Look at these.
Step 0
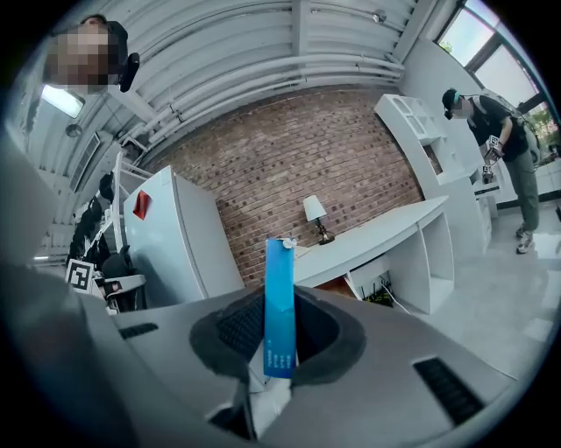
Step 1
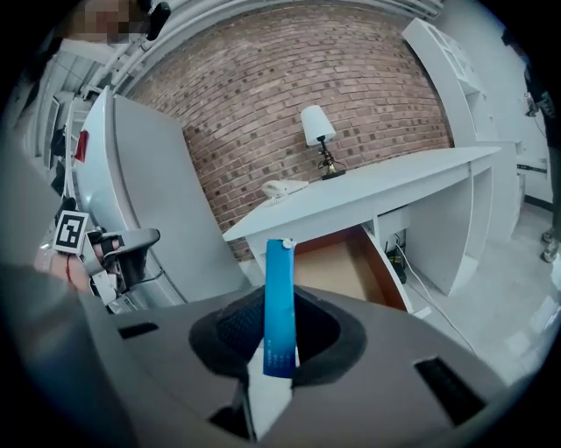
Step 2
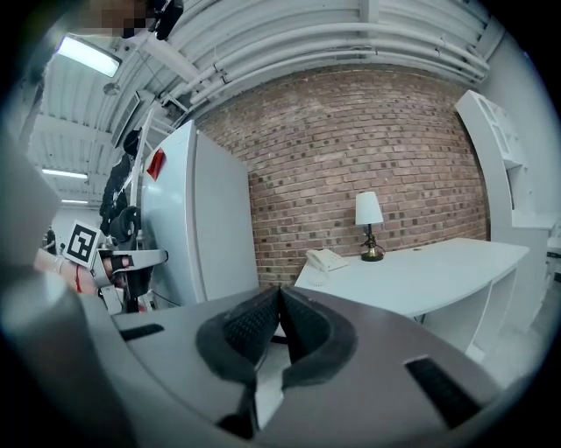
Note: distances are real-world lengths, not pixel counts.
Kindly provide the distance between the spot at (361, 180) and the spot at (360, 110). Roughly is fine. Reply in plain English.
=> They're about 58 cm apart.
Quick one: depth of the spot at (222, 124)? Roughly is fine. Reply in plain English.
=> 113 cm, roughly.
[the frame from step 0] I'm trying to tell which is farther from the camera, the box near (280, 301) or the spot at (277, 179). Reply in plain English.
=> The spot at (277, 179) is further away.
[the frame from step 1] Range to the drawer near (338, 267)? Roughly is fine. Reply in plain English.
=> I'd estimate 36 cm.
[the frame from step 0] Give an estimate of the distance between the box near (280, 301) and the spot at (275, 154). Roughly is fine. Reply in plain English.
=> Around 128 cm.
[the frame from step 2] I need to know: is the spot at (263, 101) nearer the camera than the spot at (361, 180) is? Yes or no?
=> no
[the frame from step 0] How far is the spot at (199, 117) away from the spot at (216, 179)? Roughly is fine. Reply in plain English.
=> 77 cm
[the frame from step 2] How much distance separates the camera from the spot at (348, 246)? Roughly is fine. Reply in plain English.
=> 80 cm or so.
